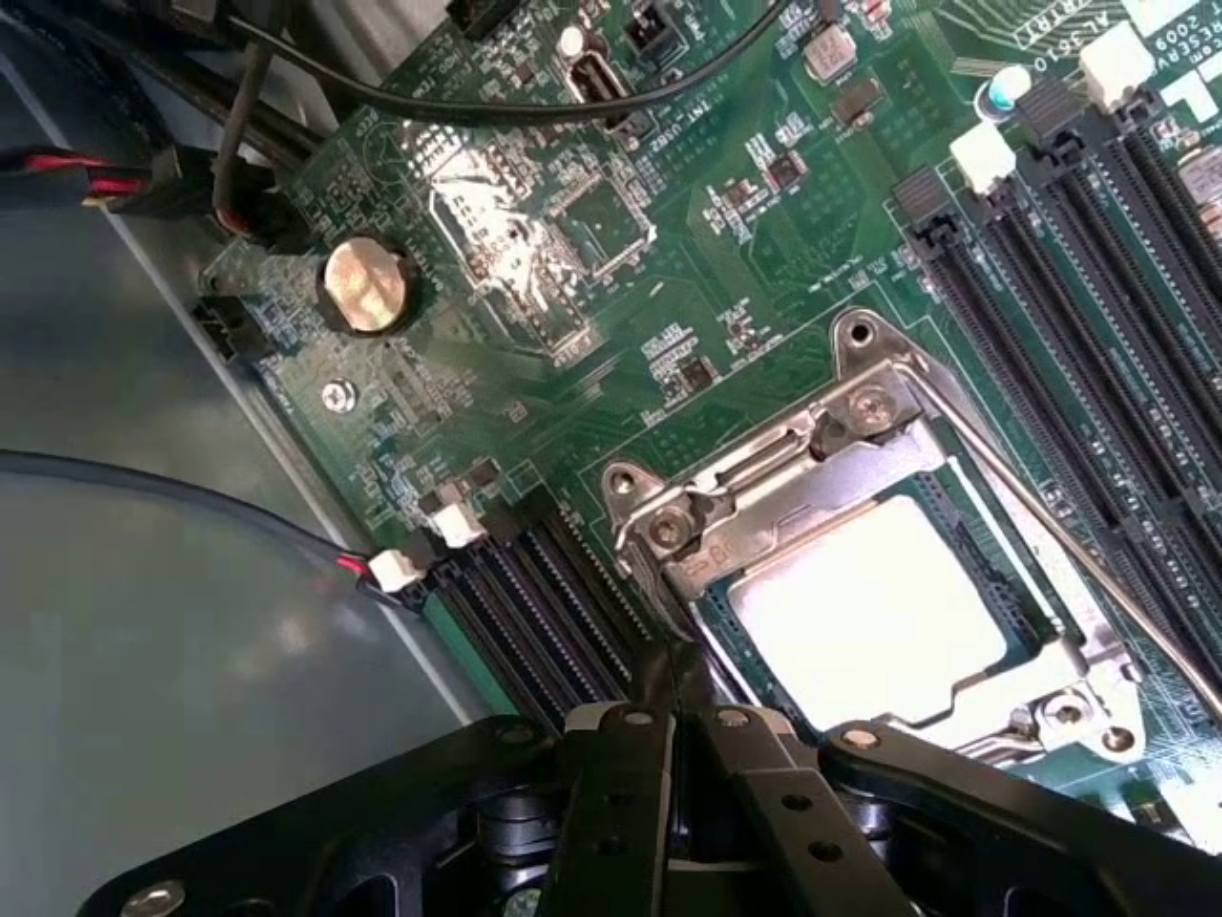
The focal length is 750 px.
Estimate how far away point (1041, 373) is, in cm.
13.3
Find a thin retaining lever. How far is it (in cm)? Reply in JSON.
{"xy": [1104, 585], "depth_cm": 11.4}
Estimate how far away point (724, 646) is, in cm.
16.1
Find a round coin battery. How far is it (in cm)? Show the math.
Pixel: (365, 287)
Endpoints: (333, 248), (402, 317)
Span in pixels = sqrt((402 - 333)**2 + (317 - 248)**2) = 98 px
Actual span ~ 2.1 cm
Distance = focal length * actual span / span in pixels = 750 * 2.1 / 98 = 16.1 cm
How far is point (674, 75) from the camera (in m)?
0.138
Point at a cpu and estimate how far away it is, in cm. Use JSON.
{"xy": [879, 608], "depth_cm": 14.6}
